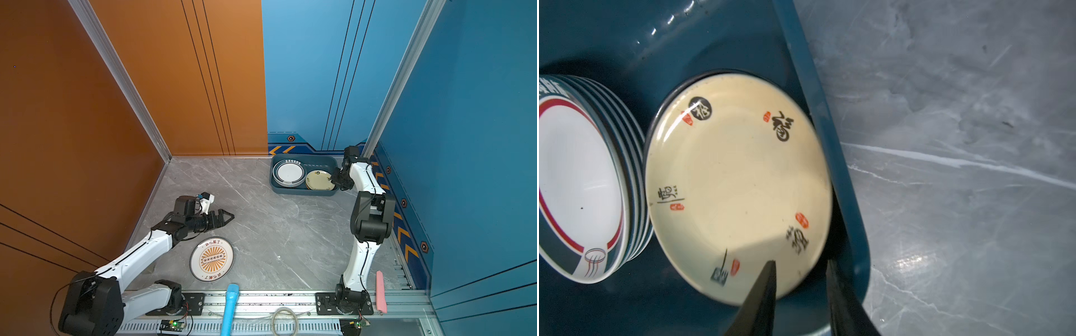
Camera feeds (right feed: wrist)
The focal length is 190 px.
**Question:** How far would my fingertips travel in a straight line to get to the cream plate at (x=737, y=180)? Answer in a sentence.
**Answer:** From the fingertips, the distance to the cream plate at (x=737, y=180) comes to 7.9 cm.

